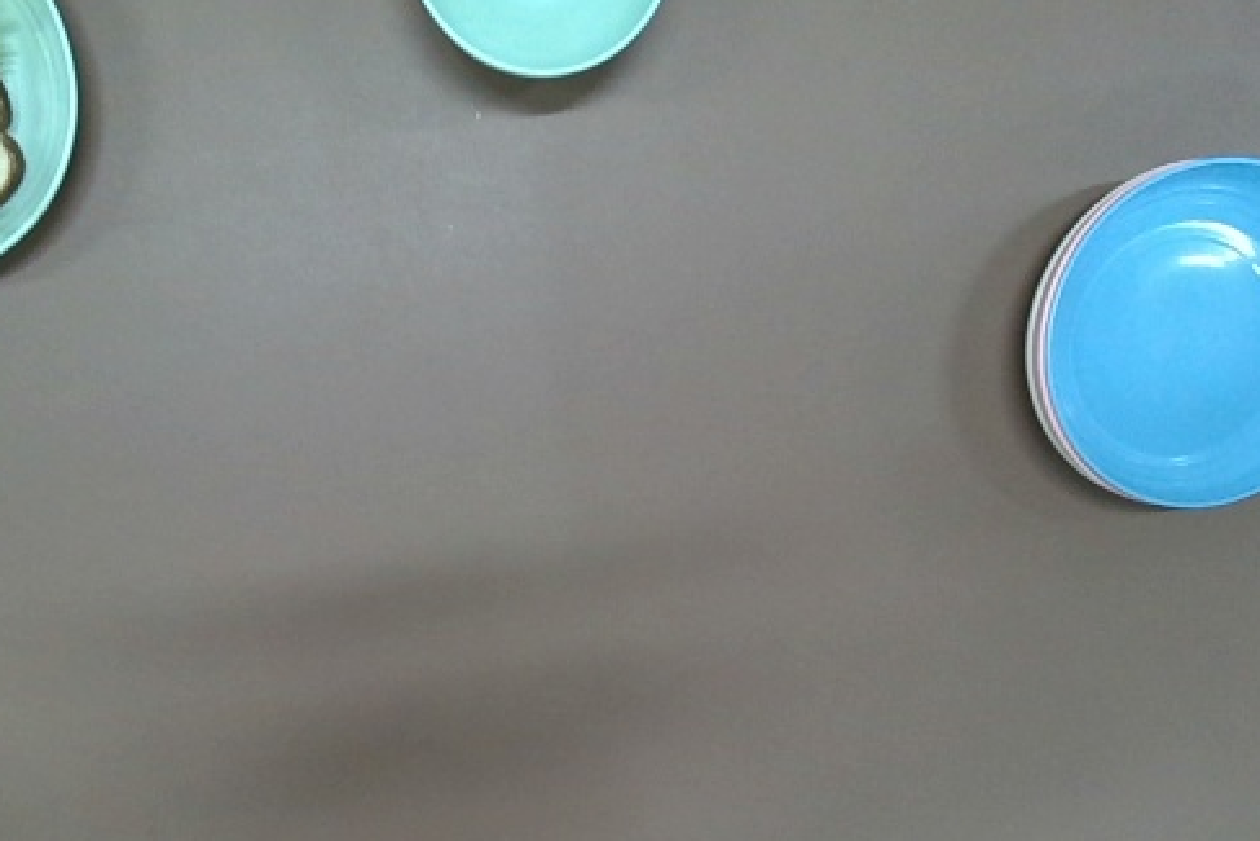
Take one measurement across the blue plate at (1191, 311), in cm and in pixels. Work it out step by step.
Real size ≈ 19.9 cm
Opposite edges: (1188, 164), (1188, 505)
Size in the image = 505 - 164 = 341 px
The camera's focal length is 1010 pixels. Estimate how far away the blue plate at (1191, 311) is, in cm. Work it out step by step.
Distance from the camera = focal length * real size / size in the image = 1010 * 19.9 / 341 = 58.9 cm
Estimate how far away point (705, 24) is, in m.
0.55
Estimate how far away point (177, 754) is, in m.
0.61
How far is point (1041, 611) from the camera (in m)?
0.64
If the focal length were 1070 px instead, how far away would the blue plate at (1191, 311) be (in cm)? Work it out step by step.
Distance from the camera = focal length * real size / size in the image = 1070 * 19.9 / 341 = 62.4 cm
